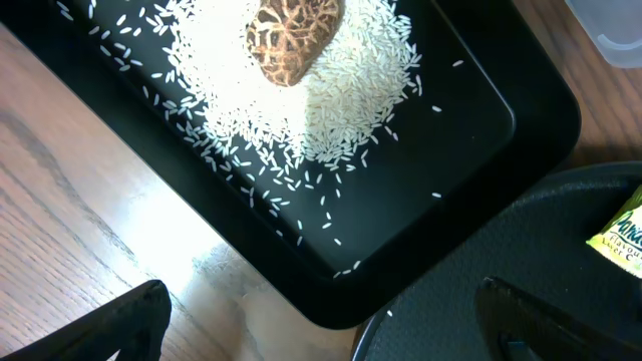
Is the small yellow wrapper at x=616, y=242 lost if only the left half of the frame is kept?
Yes
Which side of centre, right or left, is the only one the part of the shallow black tray at x=475, y=150 is absent from?
Left
